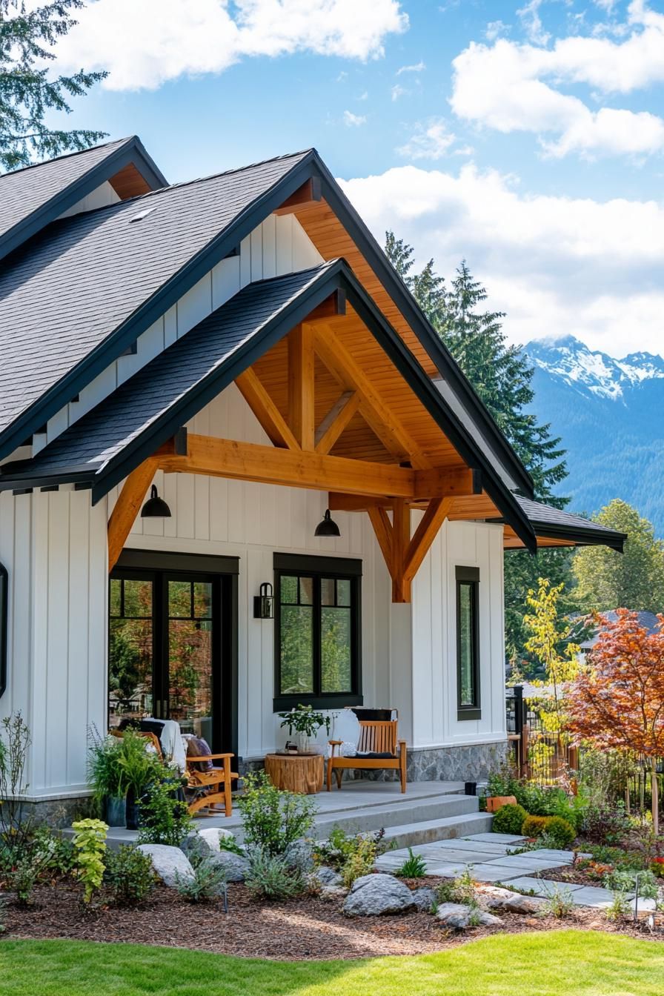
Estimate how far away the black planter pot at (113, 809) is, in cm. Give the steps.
Edge pixels: (115, 796), (115, 827)
Physical size ≈ 24.3 cm
Size in the image = 827 - 796 = 31 px
Focal length ≈ 1190 px
Depth = focal length × physical size / size in the image = 1190 × 24.3 / 31 = 932.8 cm
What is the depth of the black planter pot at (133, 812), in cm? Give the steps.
Edge pixels: (131, 790), (131, 830)
Physical size ≈ 31.3 cm
Size in the image = 830 - 790 = 40 px
Depth = focal length × physical size / size in the image = 1190 × 31.3 / 40 = 931.2 cm
